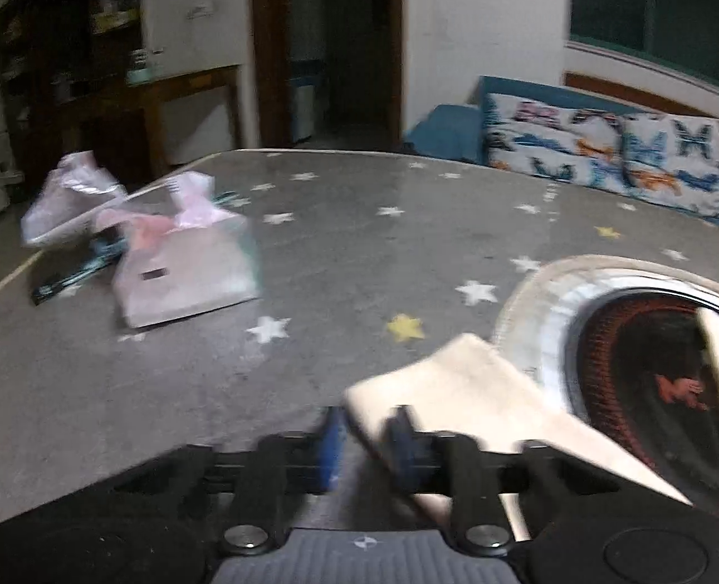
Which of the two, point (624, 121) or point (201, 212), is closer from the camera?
point (201, 212)

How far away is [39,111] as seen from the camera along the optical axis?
2.533m

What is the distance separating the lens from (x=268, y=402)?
190 mm

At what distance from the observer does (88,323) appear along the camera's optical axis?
24.5 centimetres

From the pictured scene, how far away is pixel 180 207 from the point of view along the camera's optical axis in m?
0.227

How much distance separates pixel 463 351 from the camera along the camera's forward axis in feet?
0.671

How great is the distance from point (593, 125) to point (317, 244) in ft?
5.728

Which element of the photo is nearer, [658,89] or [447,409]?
[447,409]

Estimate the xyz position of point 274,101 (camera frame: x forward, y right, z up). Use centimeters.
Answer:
(227.2, -51.0, 114.9)

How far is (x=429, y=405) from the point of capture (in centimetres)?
17.7

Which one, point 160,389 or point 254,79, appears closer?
point 160,389

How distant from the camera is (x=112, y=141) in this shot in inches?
87.92

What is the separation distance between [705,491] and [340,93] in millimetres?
3897

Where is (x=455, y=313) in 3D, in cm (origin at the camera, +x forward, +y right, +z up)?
(24.7, 5.8, -1.3)

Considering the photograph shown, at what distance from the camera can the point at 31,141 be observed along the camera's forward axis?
254.5cm

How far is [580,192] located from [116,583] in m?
0.526

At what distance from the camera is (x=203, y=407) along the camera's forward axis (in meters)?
0.186

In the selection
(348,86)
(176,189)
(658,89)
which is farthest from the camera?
(348,86)

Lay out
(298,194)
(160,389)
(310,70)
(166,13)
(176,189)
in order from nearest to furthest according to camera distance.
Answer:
1. (160,389)
2. (176,189)
3. (298,194)
4. (166,13)
5. (310,70)

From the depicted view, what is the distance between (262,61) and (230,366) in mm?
2332

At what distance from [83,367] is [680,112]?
8.772 feet

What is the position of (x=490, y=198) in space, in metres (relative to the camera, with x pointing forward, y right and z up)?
(0.409, 0.135, 0.098)

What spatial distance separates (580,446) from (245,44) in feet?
8.165
